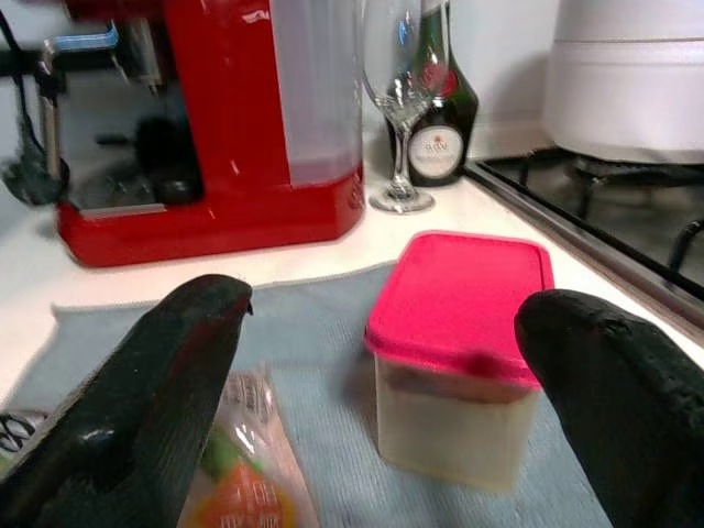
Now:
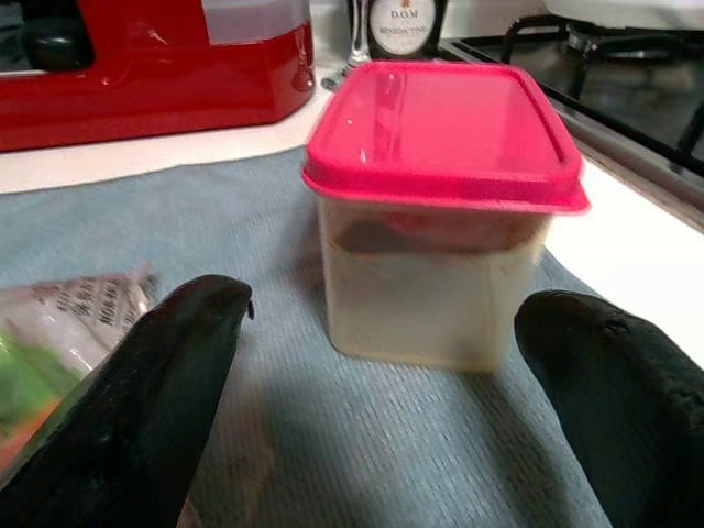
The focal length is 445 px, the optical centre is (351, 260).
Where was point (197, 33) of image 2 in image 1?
[282, 178]
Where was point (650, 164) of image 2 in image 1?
[646, 280]
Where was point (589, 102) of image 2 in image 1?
[594, 221]
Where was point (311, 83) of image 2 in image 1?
[362, 201]
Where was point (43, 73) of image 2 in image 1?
[164, 206]
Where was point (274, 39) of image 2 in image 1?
[338, 178]
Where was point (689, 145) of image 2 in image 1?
[678, 264]
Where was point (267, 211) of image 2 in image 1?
[342, 320]
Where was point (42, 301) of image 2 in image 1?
hidden
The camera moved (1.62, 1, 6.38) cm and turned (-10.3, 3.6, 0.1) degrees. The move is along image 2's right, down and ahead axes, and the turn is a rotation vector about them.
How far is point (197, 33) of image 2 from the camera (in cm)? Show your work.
Same point in image 1: (282, 178)
Lens distortion: small
Without the rotation = (282, 178) rotated by (10.3, -3.6, -0.1) degrees = (248, 90)
Disparity in y = 90 - 33 = 57 px
Pixels from centre = 90 - 260 = -170 px
Depth = (focal length * move down - pixels from centre * move ahead) / disparity = (445 * 1 - (-170) * 6.38) / 57 = (445 - (-1084.6)) / 57 = 1529.6 / 57 = 26.8 cm
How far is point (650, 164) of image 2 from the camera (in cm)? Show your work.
Same point in image 1: (646, 280)
Lens distortion: small
Without the rotation = (646, 280) rotated by (10.3, -3.6, -0.1) degrees = (609, 200)
Disparity in x = 609 - 650 = -41 px
Pixels from centre = 609 - 351 = 258 px
Depth = (focal length * move right - pixels from centre * move ahead) / disparity = (445 * 1.62 - 258 * 6.38) / (-41) = (720.9 - 1646.04) / (-41) = -925.14 / (-41) = 22.6 cm
